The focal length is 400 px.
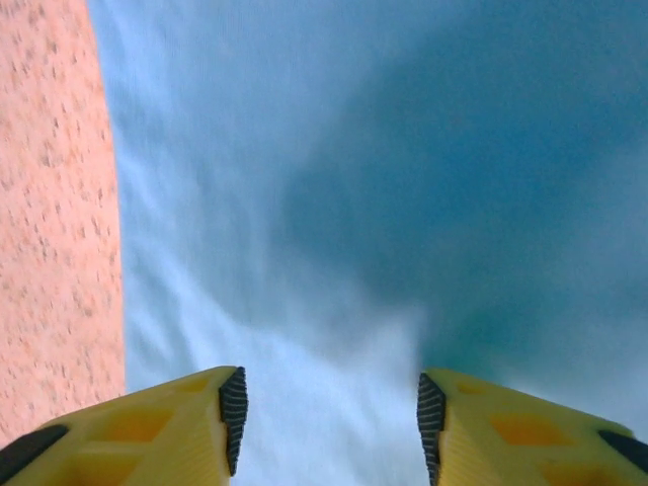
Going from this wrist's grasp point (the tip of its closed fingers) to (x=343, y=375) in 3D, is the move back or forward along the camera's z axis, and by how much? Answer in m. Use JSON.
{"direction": "forward", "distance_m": 0.033}

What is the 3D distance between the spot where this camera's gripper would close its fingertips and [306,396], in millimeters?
44

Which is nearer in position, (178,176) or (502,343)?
(502,343)

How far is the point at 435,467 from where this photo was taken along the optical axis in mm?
80

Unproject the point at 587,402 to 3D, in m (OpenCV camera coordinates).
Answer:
(0.070, 0.043, 0.104)

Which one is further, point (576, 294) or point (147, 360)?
point (147, 360)

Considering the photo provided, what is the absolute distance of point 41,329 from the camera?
0.557 ft

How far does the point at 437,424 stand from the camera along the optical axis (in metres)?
0.078

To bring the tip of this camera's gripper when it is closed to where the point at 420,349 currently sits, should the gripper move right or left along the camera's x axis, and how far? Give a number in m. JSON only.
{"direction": "right", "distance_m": 0.027}

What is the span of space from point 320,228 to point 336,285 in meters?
0.018

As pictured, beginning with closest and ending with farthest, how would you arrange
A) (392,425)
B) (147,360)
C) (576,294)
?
1. (576,294)
2. (392,425)
3. (147,360)

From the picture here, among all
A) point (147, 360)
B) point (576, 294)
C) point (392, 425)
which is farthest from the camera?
point (147, 360)

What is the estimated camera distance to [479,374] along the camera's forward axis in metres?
0.112

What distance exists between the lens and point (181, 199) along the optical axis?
0.132 m

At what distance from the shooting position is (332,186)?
11.3 centimetres

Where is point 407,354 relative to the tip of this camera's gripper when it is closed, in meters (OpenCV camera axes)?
(0.024, -0.001, 0.024)

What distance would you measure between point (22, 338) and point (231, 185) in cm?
13.3

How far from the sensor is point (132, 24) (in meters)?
0.123

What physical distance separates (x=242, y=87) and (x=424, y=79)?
0.053m

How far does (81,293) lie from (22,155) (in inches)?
2.26

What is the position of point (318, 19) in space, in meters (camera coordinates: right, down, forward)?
(-0.001, -0.060, 0.105)

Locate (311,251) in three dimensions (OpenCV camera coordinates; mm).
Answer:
(-4, 3, 120)

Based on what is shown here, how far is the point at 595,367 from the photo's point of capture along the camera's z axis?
10.1 cm

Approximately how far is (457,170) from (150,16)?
0.340 ft

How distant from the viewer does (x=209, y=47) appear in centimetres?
11.7
